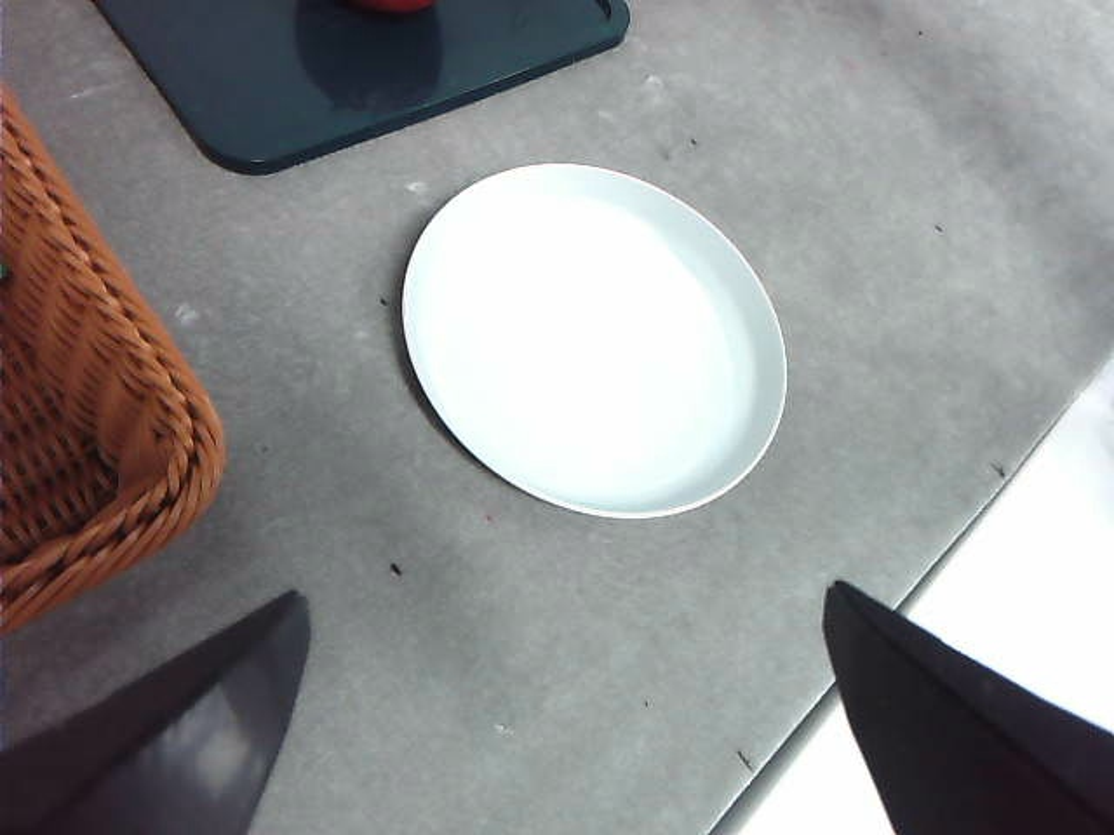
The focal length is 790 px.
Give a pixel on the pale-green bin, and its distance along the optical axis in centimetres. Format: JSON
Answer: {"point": null, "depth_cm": null}
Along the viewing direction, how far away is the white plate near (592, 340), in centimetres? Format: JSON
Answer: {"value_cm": 37.9}
